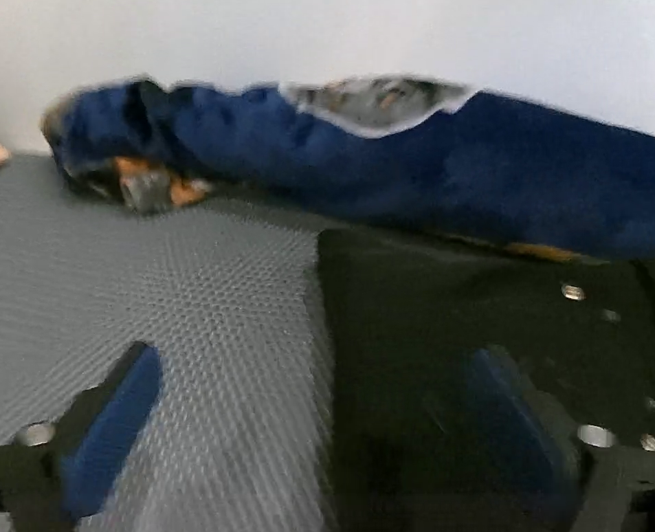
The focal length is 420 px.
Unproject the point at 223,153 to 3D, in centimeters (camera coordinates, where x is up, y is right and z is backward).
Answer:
(7.3, -6.8, -26.5)

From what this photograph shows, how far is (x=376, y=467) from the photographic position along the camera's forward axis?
0.169m

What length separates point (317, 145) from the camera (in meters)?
0.256

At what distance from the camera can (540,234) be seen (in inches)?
10.71

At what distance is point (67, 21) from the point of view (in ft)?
0.964

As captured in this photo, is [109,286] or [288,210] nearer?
[109,286]

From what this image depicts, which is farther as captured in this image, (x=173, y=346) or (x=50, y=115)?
(x=50, y=115)

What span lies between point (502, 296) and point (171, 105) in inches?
9.88

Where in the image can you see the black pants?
(519, 382)

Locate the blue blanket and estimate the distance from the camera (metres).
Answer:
[451, 168], 0.252 metres

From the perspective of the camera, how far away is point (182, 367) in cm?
20.5

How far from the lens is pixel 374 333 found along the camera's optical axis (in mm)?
213

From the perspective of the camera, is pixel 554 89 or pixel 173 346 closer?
pixel 173 346

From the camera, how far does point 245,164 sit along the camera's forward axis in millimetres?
267

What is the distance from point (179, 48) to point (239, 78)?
0.202ft

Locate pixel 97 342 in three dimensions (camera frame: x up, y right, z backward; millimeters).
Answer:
(-45, -125, -205)

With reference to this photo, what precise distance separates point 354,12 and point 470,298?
0.229 metres

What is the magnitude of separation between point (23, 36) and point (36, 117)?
0.093 metres

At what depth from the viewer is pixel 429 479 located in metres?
0.159
